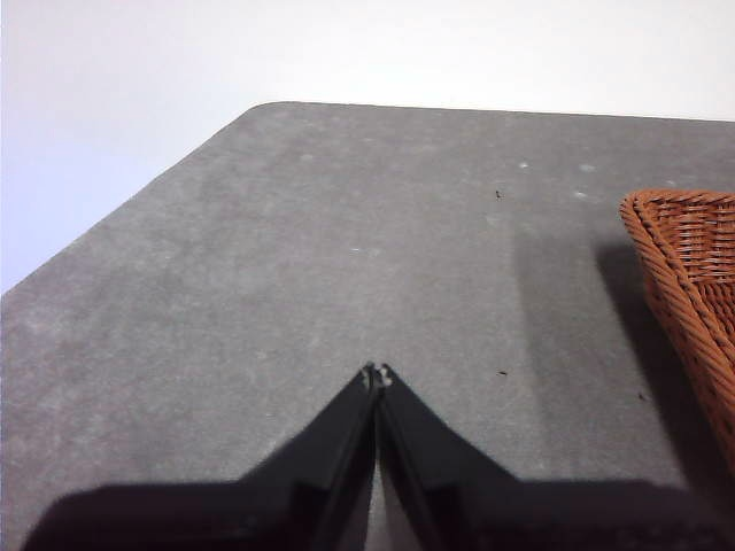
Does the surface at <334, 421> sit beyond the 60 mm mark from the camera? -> yes
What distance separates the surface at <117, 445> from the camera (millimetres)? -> 261
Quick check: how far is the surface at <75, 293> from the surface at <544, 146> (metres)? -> 0.506
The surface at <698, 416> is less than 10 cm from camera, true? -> no
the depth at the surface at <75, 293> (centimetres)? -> 37.0
